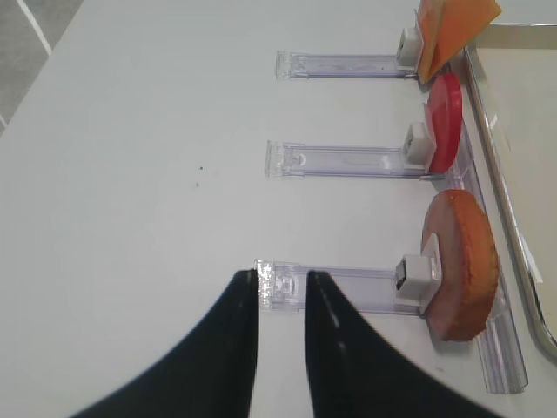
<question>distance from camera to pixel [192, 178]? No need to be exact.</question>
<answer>38 cm.</answer>
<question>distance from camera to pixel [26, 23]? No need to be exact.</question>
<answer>188 cm.</answer>
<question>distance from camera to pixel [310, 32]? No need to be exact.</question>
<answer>48 cm.</answer>
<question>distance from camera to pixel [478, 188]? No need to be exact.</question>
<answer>34 cm.</answer>
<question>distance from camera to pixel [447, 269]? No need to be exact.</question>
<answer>25 cm.</answer>
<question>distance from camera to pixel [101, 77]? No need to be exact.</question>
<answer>46 cm.</answer>
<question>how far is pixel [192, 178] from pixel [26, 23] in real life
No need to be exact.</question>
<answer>196 cm.</answer>
